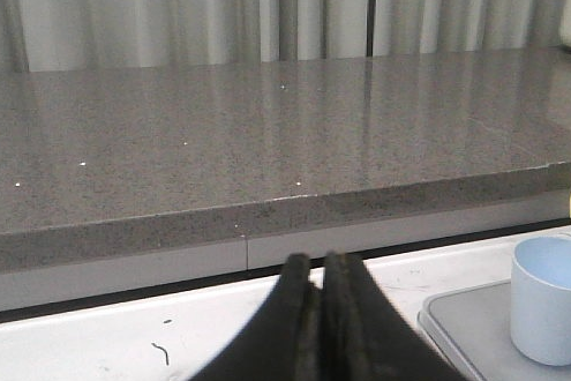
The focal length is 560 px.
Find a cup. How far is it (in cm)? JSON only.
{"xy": [558, 299], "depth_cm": 41.9}
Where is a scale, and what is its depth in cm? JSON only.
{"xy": [534, 370], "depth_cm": 45.4}
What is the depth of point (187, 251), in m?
0.593
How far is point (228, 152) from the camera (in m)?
0.713
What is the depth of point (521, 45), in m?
1.361
